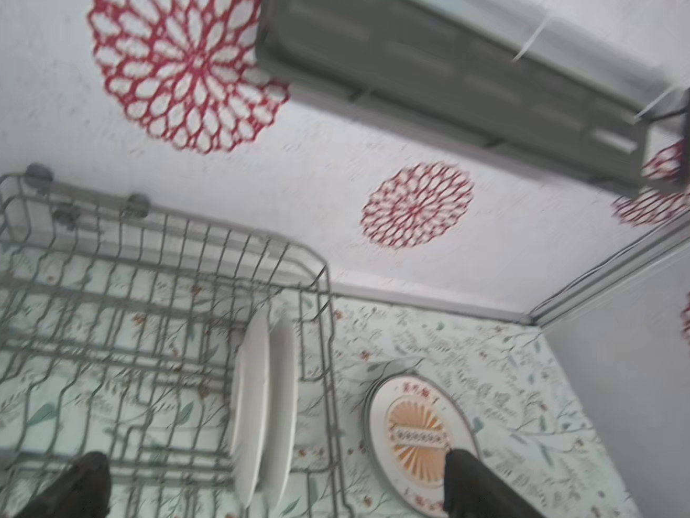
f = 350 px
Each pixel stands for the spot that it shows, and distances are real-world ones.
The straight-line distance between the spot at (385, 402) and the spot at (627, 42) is 0.48 m.
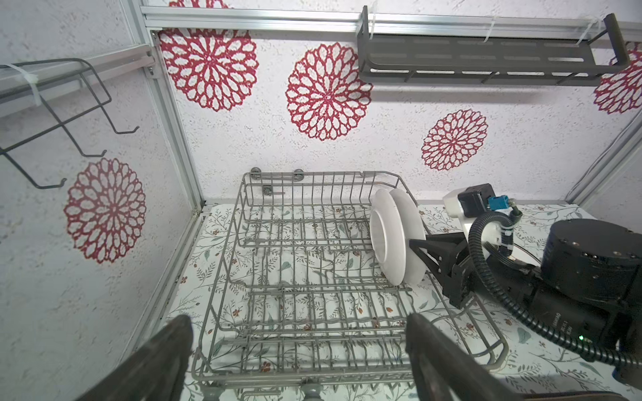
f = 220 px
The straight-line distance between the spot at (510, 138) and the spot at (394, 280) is 0.55 m.
